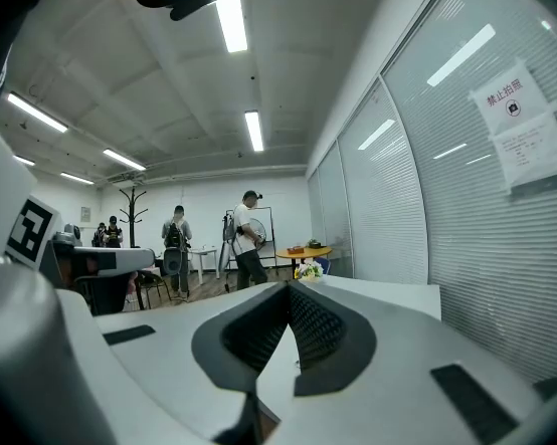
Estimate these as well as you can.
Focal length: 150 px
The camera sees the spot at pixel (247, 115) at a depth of 1.95 m.
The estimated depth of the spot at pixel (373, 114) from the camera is 1.03 m.
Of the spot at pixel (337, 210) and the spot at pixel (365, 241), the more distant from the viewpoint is the spot at pixel (337, 210).
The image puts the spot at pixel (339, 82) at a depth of 1.44 m.
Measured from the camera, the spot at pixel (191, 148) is 4.08 m away.
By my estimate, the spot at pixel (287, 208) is 4.34 m from the camera.
